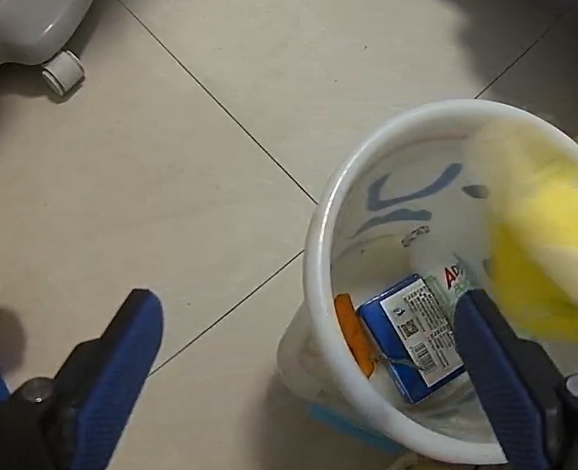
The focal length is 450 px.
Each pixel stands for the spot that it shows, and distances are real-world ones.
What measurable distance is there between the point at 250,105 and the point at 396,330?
1.247 ft

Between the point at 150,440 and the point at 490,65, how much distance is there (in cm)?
68.7

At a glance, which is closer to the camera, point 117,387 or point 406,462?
point 117,387

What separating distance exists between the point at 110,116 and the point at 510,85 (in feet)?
1.925

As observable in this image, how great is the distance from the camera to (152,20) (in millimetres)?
650

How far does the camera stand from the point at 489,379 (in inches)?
3.56

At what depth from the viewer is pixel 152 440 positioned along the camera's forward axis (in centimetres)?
44.9

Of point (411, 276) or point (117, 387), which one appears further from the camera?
point (411, 276)

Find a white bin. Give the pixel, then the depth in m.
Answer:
[363, 173], 0.215 m

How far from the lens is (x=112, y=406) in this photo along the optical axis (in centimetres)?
8.3

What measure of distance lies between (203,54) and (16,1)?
0.319 meters

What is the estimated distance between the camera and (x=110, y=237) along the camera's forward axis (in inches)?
20.84

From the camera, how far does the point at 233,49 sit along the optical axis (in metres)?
0.623

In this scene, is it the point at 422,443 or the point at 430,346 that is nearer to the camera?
the point at 422,443

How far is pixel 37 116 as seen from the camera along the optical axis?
59.2cm

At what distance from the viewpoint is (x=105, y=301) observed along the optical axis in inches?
19.78

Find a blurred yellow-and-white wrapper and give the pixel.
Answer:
[555,247]

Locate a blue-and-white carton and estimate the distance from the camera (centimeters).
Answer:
[407, 327], 32.8 centimeters

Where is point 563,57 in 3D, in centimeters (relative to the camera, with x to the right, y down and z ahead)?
(46.1, -28.6, 61.7)

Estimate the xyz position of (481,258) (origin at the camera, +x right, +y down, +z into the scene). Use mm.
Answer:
(156, 22, 349)
